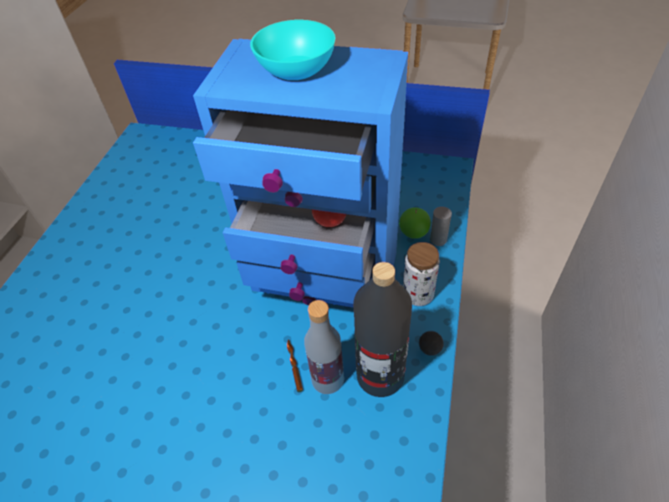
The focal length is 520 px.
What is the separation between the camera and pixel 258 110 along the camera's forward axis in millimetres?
724

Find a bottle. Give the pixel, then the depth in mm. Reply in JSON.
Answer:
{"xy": [324, 350], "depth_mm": 821}

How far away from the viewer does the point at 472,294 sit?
184.2cm

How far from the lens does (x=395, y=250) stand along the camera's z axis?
111.6 cm

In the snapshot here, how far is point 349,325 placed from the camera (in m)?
1.022

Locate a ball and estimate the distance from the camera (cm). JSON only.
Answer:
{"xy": [431, 343], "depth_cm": 93.9}

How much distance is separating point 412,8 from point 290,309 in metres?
1.756

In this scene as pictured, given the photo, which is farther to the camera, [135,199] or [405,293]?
[135,199]

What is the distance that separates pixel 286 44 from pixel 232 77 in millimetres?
96

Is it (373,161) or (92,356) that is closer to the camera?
(373,161)

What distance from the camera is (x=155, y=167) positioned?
4.479 feet

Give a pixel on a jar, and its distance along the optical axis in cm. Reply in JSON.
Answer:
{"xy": [421, 273], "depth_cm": 95.6}

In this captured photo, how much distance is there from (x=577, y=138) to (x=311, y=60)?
6.686 feet

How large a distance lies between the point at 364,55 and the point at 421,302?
1.590 feet

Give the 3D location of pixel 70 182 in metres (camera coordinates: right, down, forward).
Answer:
(-0.983, -0.254, 1.929)

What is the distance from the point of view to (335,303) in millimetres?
1029

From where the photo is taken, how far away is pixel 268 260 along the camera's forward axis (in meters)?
0.863

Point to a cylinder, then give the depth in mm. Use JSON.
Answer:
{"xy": [440, 226], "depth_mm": 1094}

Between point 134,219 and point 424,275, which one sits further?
point 134,219

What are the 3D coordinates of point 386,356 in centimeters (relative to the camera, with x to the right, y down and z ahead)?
(8.2, 16.5, 81.0)

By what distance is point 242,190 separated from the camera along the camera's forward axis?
2.756 ft
